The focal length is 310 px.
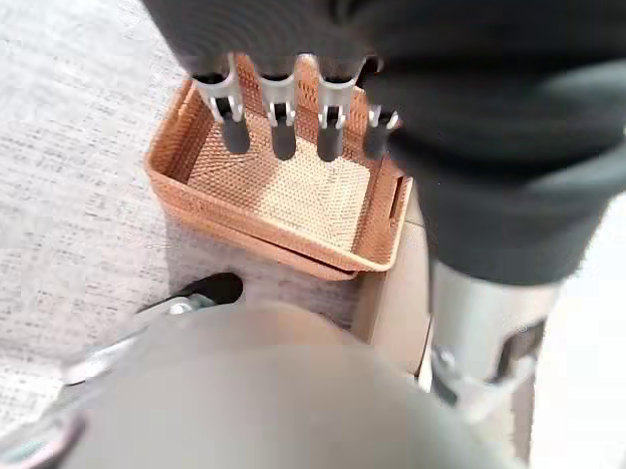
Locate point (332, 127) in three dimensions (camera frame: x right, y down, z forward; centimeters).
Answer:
(1.0, -5.4, 15.9)

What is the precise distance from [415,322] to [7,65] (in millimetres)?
872

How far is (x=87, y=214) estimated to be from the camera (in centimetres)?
57.9

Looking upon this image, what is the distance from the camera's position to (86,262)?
1.841 ft

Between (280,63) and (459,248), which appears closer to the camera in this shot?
(459,248)

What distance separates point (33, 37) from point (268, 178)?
55.4 cm

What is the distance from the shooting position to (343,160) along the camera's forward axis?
0.615 m

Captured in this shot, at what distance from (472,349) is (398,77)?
89 mm

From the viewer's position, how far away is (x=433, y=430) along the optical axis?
0.447 ft

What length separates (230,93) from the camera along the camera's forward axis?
0.130 meters

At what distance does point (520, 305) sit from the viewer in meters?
0.084

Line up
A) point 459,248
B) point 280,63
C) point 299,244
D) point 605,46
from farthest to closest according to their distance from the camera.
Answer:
point 299,244, point 280,63, point 459,248, point 605,46

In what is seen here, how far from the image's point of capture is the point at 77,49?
64.3 centimetres

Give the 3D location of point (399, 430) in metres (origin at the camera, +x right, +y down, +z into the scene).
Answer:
(0.039, 0.089, 0.136)

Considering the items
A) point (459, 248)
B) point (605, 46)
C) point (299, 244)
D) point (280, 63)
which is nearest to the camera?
point (605, 46)

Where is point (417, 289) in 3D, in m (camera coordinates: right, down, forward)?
(0.154, 0.080, 0.449)

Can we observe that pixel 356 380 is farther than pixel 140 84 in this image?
No

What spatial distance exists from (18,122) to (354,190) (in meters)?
0.637

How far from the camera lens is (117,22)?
26.75 inches

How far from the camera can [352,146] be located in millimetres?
629

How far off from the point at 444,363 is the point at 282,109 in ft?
0.443

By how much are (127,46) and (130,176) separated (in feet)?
0.953

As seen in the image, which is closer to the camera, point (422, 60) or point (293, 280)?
point (422, 60)
